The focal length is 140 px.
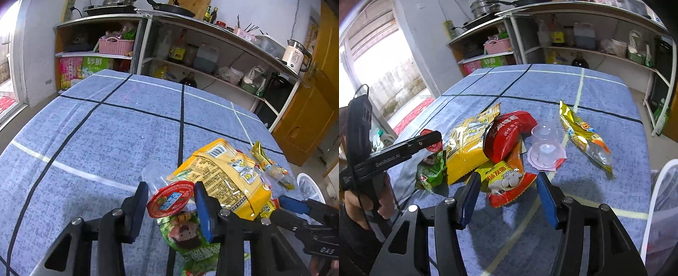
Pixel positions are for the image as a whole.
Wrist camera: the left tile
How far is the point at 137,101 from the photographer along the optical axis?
284mm

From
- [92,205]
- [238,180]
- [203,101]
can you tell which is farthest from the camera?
[203,101]

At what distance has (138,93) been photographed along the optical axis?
31.5 cm

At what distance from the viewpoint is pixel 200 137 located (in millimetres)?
244

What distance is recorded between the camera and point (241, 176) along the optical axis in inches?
5.46

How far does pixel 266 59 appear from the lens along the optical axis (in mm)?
681

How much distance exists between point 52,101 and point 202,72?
0.967 meters

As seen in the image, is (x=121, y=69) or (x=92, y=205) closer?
(x=92, y=205)

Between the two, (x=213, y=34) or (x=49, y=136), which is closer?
(x=49, y=136)

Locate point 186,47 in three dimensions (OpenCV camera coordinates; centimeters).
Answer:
(12.2, -68.7, 90.6)

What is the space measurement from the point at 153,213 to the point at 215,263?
2.72 inches

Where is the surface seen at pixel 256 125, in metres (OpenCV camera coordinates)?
(0.270, -0.043, 0.376)

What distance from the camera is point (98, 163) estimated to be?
5.98 inches

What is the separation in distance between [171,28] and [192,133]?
984mm

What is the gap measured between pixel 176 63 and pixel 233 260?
3.585 ft

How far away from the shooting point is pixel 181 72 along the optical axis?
1.073m

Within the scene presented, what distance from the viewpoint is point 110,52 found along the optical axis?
68.6cm
